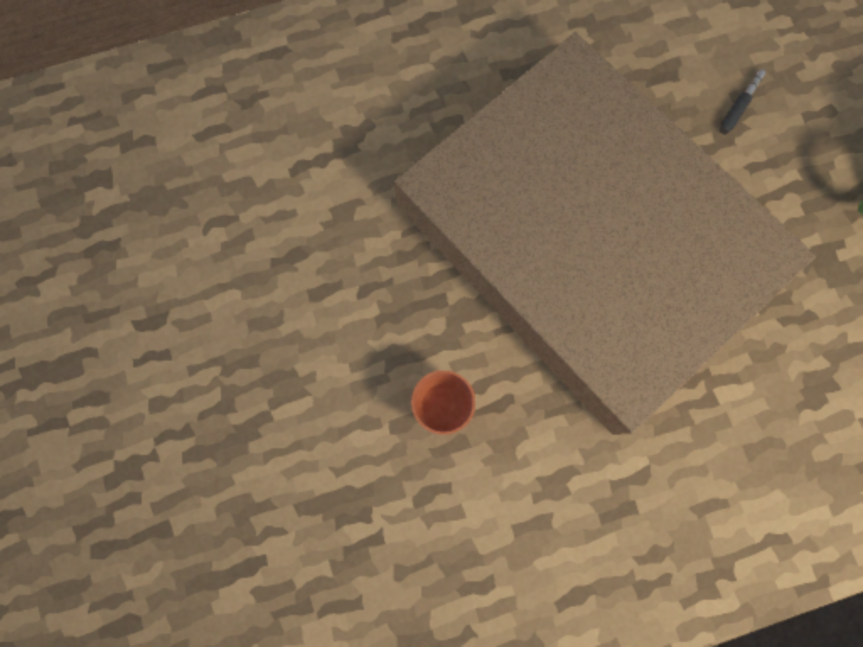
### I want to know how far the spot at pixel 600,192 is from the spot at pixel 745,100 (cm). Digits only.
17.8

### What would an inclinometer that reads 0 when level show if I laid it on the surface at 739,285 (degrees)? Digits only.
0

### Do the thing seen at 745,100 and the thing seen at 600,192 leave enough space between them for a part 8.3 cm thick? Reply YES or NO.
NO

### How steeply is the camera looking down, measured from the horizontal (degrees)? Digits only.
78

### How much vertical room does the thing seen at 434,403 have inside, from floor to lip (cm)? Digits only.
3.1

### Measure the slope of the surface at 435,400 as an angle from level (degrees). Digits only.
1

